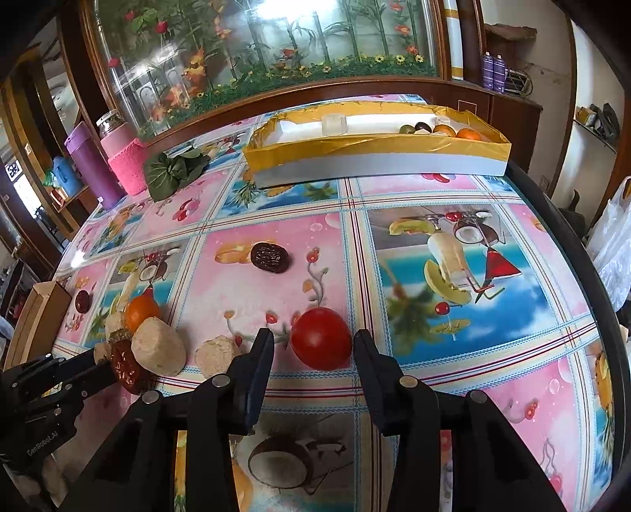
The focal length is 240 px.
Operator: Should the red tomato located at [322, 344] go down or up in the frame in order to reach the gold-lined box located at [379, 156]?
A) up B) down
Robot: A)
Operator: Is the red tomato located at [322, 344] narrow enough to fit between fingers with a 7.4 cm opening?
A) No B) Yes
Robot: B)
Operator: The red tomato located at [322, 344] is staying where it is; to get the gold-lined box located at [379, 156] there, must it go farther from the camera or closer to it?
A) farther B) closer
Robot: B)
